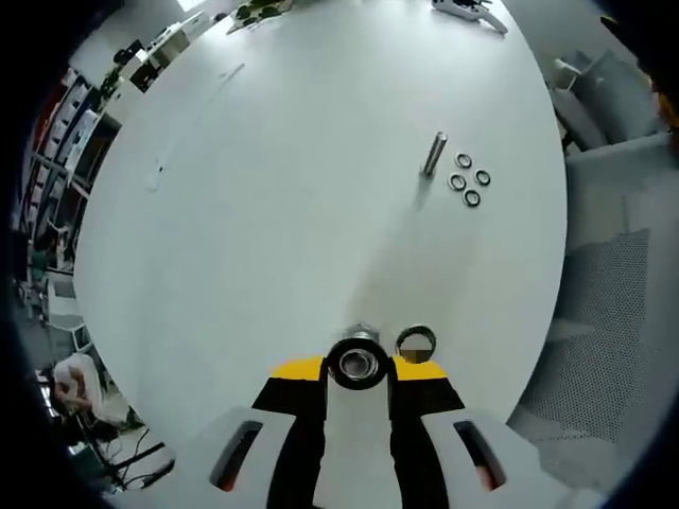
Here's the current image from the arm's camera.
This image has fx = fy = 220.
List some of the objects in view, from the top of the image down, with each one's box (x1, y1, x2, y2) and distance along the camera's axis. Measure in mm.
small metal washer: [455, 153, 472, 169]; 201 mm
metal ring: [474, 169, 491, 187]; 197 mm
small metal washer: [448, 173, 467, 191]; 199 mm
metal ring: [463, 189, 481, 208]; 196 mm
metal ring: [396, 324, 437, 358]; 182 mm

